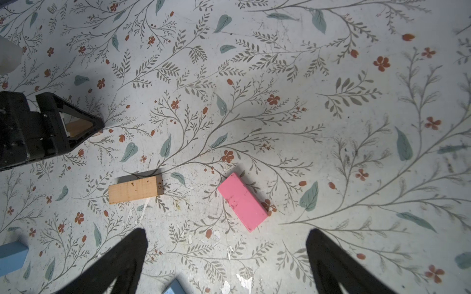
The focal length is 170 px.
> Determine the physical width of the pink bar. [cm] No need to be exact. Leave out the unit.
3
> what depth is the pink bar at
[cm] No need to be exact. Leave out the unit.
19
